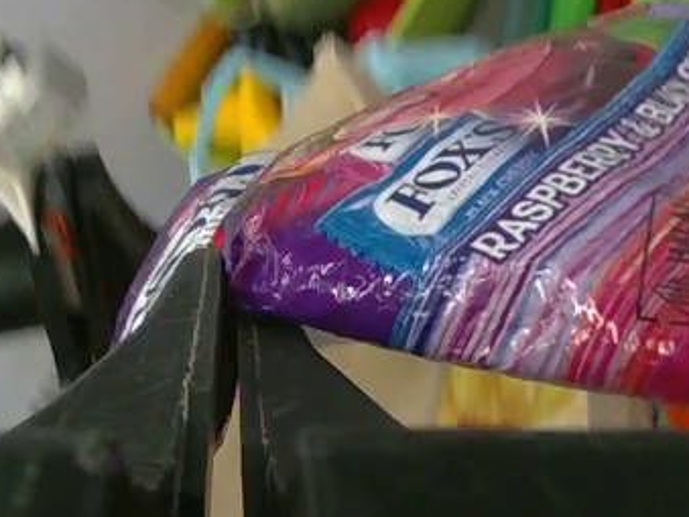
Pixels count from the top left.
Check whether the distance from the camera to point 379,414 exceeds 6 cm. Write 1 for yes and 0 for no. 1
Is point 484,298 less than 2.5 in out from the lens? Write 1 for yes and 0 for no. 0
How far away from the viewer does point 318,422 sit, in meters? 0.084 m
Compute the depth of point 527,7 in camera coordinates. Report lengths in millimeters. 616 mm
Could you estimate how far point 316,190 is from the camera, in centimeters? 12.1 cm
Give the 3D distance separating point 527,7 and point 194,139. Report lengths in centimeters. 32.9 cm
